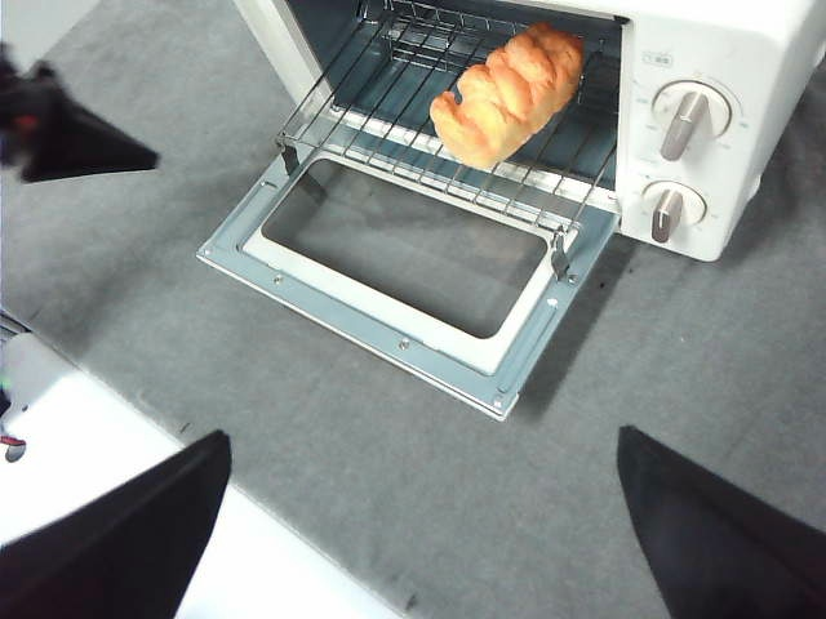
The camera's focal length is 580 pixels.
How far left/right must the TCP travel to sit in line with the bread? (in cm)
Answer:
Right 5.4 centimetres
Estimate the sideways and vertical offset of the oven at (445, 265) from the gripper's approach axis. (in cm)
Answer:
Right 1.8 centimetres / down 6.5 centimetres
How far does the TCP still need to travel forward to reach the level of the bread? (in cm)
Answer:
Approx. 27.9 centimetres
